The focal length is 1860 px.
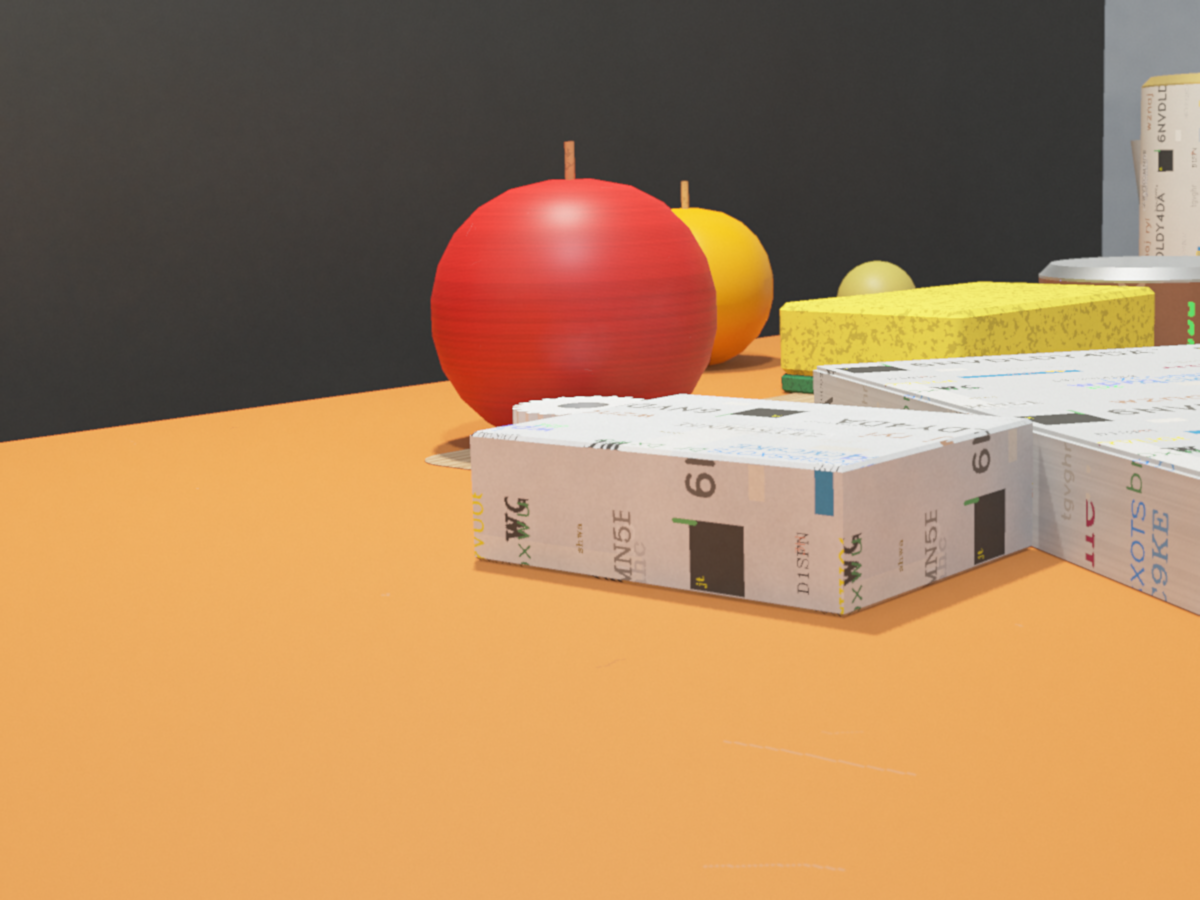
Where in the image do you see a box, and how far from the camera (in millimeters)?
[756, 498], 318 millimeters

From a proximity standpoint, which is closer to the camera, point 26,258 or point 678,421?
point 678,421

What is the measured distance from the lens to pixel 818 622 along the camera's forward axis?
1.011 feet

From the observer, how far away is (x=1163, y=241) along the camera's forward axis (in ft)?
2.855

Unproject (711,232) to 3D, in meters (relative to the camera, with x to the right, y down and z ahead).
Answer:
(0.040, -0.079, 0.674)

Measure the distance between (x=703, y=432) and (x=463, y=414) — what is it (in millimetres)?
243

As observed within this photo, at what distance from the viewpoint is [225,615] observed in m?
0.326

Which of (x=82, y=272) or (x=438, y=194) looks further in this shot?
(x=438, y=194)

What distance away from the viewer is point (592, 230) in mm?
476

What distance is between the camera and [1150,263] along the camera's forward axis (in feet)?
2.212

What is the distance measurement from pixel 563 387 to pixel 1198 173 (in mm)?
483

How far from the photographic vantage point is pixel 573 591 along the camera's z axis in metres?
0.336

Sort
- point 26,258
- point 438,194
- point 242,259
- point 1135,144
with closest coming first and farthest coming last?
point 26,258, point 242,259, point 438,194, point 1135,144

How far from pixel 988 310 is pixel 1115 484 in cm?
24.8

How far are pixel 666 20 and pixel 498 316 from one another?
1.862 ft

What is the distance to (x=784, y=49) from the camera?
1081 millimetres

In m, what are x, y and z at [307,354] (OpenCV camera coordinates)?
(-0.133, -0.044, 0.847)

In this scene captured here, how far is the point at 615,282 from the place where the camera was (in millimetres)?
473
